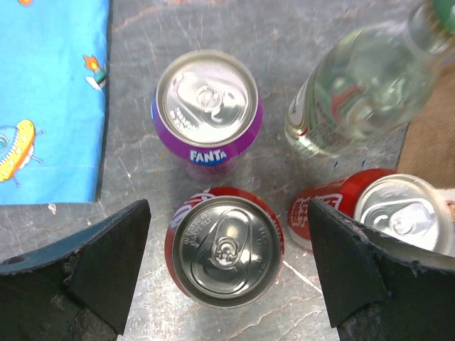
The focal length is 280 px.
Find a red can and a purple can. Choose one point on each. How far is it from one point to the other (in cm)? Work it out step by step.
Red can: pixel (342, 193), depth ≈ 15.6 cm
Purple can: pixel (207, 115), depth ≈ 14.6 cm
Gap in the image plane ≈ 8.6 cm
Depth gap = 15.6 - 14.6 = 1.0 cm
Straight-line distance = √(gap in the image plane² + depth gap²) = √(8.6² + 1.0²) = 8.7 cm
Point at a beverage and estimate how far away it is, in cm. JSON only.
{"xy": [225, 244], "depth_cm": 13.4}
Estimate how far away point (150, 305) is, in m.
0.234
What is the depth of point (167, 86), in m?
0.147
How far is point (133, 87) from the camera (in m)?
0.261
